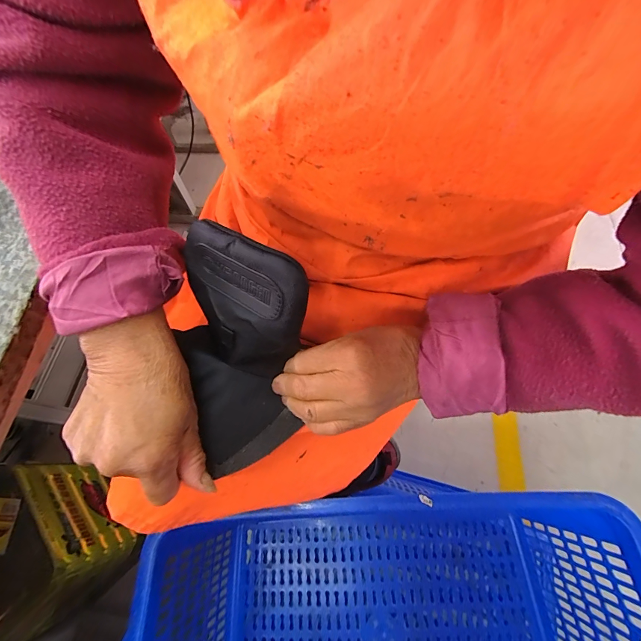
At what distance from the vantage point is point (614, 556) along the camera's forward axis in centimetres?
38.8

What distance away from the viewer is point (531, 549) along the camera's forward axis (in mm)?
542

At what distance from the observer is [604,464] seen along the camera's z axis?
78.6cm

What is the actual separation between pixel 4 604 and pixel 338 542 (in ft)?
1.76

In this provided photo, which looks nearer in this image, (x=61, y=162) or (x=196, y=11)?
(x=196, y=11)

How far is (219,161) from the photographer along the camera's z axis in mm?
610

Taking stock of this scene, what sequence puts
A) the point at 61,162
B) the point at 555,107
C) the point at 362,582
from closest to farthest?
the point at 555,107
the point at 61,162
the point at 362,582

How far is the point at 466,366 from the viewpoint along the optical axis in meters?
0.22

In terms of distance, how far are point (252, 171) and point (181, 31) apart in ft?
0.20

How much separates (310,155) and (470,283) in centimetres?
19.7

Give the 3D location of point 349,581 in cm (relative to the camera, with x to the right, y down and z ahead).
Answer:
(4.7, 43.1, 55.6)

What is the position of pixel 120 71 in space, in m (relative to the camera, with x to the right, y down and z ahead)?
(-0.129, -0.161, 0.202)

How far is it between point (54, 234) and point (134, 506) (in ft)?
0.67

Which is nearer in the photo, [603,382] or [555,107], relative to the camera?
[555,107]

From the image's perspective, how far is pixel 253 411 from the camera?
0.26 meters

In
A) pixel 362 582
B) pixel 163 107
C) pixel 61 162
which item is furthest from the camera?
pixel 362 582

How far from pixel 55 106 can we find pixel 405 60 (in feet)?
0.70

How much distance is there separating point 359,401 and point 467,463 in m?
0.75

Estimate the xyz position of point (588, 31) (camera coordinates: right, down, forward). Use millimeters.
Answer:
(61, -66, 74)

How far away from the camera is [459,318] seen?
23.3 centimetres

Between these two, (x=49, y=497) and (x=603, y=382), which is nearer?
(x=603, y=382)

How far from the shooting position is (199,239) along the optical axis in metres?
0.20

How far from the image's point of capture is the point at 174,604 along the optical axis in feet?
1.40
